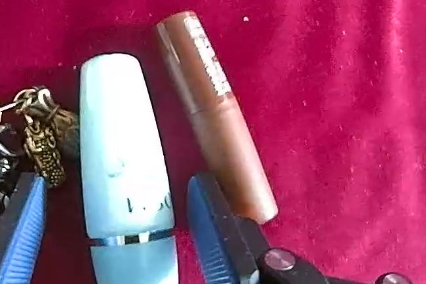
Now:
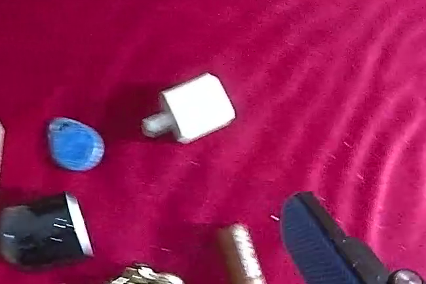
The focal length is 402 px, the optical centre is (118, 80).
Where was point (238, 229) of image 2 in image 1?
[188, 18]
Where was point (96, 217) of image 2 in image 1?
out of view
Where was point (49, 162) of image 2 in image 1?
out of view
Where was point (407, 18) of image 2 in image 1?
out of view
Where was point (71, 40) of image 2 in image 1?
out of view
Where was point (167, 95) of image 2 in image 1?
out of view
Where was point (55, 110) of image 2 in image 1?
out of view
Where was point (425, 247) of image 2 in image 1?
out of view
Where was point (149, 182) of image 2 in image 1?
out of view
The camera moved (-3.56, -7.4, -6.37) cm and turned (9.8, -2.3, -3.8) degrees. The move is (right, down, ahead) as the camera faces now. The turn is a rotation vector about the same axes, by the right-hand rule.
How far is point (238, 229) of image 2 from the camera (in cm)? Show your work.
Match in image 1: (188, 18)
Lens distortion: too large to triangulate
Depth by eye ≈ 19.4 cm
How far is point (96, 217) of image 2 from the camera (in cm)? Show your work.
Match in image 1: out of view, so can't triangulate
Depth by eye ≈ 21.0 cm
